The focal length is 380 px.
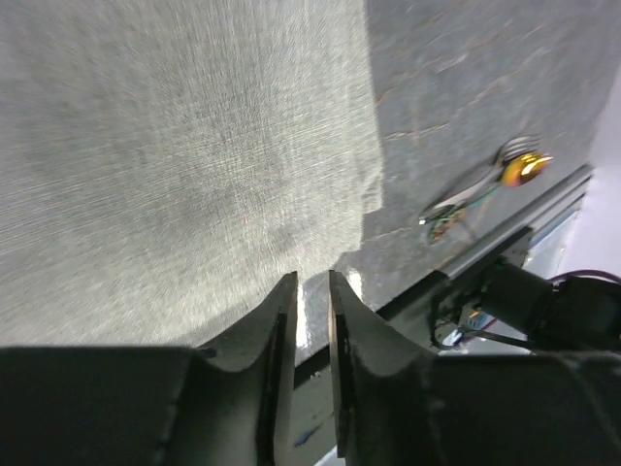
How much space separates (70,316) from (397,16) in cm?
20.9

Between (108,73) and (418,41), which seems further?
(418,41)

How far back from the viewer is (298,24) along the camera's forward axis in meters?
0.16

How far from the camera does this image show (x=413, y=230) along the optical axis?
0.30 meters

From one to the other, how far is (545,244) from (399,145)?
42.8 centimetres

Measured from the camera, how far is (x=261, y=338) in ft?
0.28

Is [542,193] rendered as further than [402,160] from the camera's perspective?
Yes

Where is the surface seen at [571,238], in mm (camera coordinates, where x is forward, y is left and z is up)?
(640, -436, -6)

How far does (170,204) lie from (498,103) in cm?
27.1

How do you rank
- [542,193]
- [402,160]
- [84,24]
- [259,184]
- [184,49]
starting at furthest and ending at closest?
[542,193] > [402,160] > [259,184] > [184,49] > [84,24]

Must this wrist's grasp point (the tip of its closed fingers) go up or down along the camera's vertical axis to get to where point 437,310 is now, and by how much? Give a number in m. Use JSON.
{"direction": "down", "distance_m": 0.056}

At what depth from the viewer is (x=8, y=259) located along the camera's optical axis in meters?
0.13

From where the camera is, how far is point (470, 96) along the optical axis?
10.76 inches

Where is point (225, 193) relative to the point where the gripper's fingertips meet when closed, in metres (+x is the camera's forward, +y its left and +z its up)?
(0.023, 0.039, 0.037)

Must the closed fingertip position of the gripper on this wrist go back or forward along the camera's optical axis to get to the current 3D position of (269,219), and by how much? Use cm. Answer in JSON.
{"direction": "forward", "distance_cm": 4.7}

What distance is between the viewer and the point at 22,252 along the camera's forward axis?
0.13 meters

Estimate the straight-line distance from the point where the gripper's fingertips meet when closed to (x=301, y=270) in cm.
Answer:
7.9

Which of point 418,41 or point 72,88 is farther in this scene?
point 418,41

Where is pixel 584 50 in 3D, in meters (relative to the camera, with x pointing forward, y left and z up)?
(0.375, -0.268, 0.184)

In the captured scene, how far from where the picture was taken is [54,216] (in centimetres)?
13.0

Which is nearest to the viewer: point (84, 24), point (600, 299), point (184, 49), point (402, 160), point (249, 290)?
point (84, 24)

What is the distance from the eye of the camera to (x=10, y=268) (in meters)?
0.13

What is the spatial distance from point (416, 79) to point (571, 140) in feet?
1.12

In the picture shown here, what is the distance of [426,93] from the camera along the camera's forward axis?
23.9 centimetres

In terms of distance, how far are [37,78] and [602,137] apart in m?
0.66

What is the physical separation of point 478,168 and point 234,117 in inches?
9.53

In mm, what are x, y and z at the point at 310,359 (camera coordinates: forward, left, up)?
(281, 4, -93)
